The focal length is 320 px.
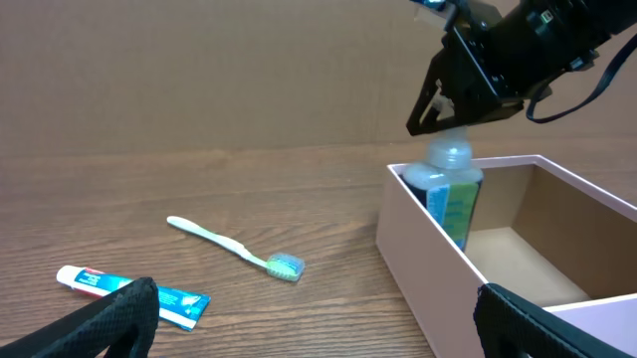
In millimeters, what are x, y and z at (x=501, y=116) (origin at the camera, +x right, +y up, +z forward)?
(148, 52, 262)

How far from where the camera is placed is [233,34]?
509 mm

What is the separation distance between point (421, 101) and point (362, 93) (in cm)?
31.4

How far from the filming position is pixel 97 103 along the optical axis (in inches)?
20.74

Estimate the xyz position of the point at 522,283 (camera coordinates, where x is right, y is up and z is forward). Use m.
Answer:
(0.209, -0.107, 0.330)

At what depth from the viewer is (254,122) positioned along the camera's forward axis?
1.930ft

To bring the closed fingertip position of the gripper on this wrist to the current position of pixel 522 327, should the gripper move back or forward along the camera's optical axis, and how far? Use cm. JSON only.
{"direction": "back", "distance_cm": 2.1}

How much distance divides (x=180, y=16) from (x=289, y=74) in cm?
18.4

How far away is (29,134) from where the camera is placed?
1.749ft

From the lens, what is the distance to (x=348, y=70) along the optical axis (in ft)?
1.867

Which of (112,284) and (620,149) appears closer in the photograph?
(112,284)

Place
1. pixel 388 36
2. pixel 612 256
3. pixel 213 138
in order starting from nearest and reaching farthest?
pixel 612 256, pixel 388 36, pixel 213 138

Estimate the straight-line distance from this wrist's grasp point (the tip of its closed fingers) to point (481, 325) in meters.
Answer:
0.048

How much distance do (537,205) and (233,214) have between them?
36.8 cm

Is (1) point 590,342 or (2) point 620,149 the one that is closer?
(1) point 590,342

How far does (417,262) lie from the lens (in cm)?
27.7

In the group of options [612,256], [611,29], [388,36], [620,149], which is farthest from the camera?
[620,149]

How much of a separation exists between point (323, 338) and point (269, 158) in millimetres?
360

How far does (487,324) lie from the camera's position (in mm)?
89

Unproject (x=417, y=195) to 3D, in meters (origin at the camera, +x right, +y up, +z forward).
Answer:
(0.090, -0.014, 0.299)

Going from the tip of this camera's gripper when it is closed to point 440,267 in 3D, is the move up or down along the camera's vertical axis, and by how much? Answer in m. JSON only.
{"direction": "down", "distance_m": 0.032}

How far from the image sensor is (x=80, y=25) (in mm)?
469

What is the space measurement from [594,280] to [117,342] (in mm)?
399

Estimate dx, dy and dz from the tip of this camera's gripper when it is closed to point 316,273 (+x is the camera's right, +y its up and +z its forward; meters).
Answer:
(-0.003, -0.064, 0.241)

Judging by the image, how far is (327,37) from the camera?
0.536 m

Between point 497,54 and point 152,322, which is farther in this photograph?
point 497,54

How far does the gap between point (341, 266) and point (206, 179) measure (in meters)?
0.270
